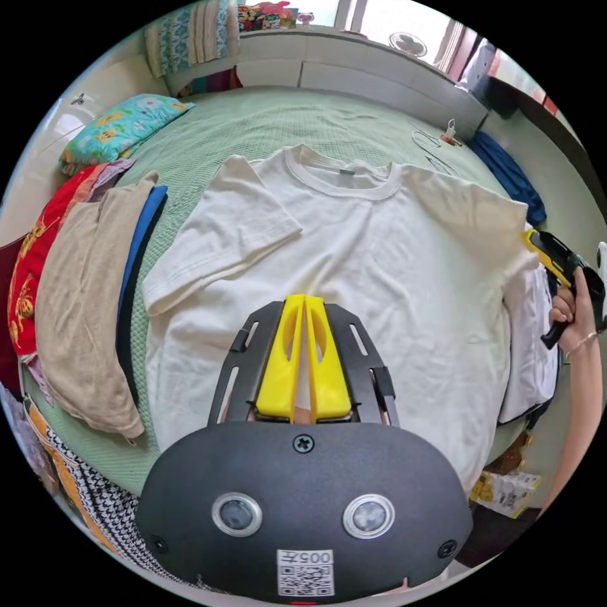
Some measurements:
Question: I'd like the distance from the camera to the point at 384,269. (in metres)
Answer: Around 0.249 m

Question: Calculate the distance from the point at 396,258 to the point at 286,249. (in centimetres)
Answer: Around 17.1 cm

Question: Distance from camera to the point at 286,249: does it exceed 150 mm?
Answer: Yes

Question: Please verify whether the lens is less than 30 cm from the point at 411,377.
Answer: Yes

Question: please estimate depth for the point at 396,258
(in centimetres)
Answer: Around 25.8 cm

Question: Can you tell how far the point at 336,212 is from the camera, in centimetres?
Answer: Around 27.1 cm

